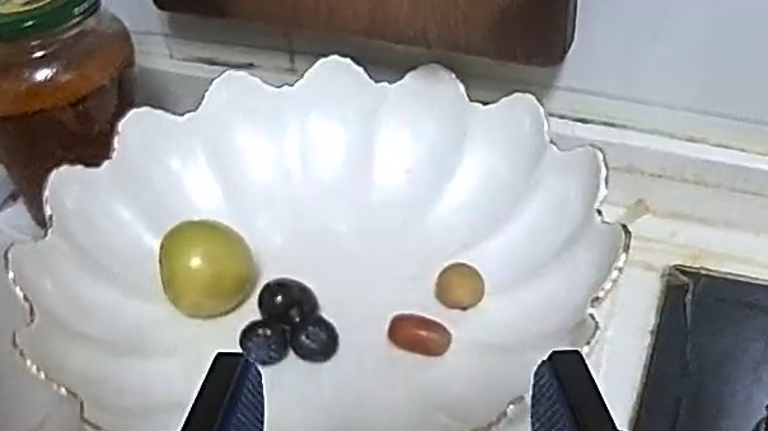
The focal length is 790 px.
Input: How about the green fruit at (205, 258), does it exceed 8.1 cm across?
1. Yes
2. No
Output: 2
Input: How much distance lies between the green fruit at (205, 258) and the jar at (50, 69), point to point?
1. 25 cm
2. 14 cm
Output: 2
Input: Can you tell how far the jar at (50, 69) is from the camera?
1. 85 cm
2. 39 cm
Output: 2
